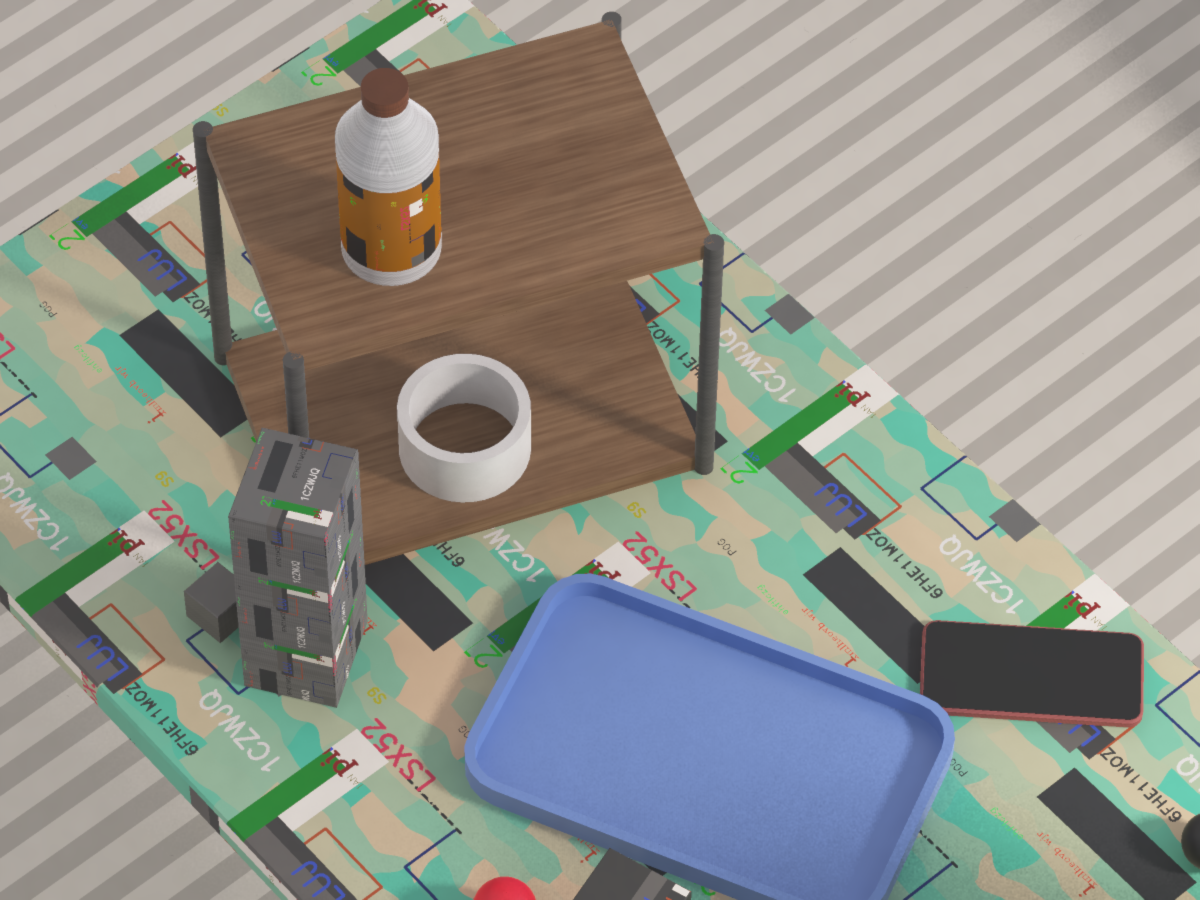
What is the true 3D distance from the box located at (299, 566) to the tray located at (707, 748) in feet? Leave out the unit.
1.0
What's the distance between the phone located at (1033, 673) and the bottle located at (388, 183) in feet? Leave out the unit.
1.9
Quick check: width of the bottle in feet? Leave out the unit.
0.2
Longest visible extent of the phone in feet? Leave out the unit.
0.5
